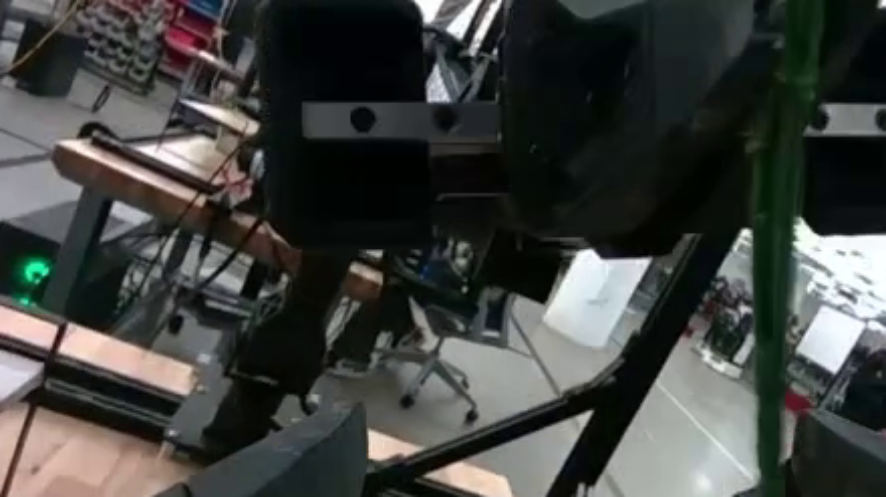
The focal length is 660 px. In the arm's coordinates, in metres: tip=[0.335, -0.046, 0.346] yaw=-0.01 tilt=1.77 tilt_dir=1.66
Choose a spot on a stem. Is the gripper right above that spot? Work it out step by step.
Stem: at (782, 262)
Going straight down, the gripper lands at: (591, 441)
Gap right in the image ≈ 0.016 m
Gap up in the image ≈ 0.005 m
Image right, in the arm's axes = (cos(yaw), sin(yaw)) = (cos(-0.01), sin(-0.01)) = (1.000, -0.010)
Image up, in the arm's axes = (-sin(yaw), cos(yaw)) = (0.010, 1.000)
Move = gap right × image right + gap up × image up = 0.016 × (1.000, -0.010) + 0.005 × (0.010, 1.000) = (0.016, 0.005) m
New position = tip + move = (0.335, -0.046) + (0.016, 0.005) = (0.351, -0.041) m
Length of the move = √(0.016² + 0.005²) = 0.017 m
Lined up (within 0.02 m)? 0.017 < 0.02, so yes
